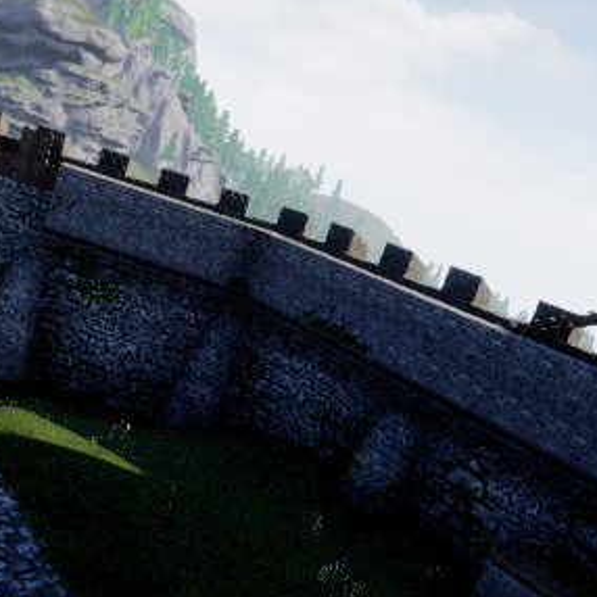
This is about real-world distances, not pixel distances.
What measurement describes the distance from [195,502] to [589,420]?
10.6 m

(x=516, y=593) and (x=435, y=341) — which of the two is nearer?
(x=516, y=593)

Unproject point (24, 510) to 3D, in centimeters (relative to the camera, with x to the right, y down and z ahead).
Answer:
(-611, 467, 1451)

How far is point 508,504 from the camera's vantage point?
781 inches

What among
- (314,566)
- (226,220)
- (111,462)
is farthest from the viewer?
(226,220)

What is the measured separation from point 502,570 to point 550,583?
1.25m

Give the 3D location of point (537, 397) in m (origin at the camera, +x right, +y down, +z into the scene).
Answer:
(6.52, 2.71, 19.06)

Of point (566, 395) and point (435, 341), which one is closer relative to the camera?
point (566, 395)

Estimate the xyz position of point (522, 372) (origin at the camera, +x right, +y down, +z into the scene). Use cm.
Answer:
(623, 205, 1935)

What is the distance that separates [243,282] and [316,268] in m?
3.60

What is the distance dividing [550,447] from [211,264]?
1375 centimetres

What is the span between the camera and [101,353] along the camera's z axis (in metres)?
27.1

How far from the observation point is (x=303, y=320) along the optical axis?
2431 cm

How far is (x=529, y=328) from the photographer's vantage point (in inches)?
802

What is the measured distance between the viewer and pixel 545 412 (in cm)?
1889

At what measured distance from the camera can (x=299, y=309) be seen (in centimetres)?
2447

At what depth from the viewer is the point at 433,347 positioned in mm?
21105

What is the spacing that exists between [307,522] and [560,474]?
6.98m

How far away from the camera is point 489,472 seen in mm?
20234

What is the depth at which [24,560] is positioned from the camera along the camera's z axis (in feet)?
42.6

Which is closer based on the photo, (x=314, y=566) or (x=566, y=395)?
(x=314, y=566)

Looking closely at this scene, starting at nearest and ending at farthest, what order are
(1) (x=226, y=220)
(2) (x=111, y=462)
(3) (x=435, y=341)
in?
1. (2) (x=111, y=462)
2. (3) (x=435, y=341)
3. (1) (x=226, y=220)

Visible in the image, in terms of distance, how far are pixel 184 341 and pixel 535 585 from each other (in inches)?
612
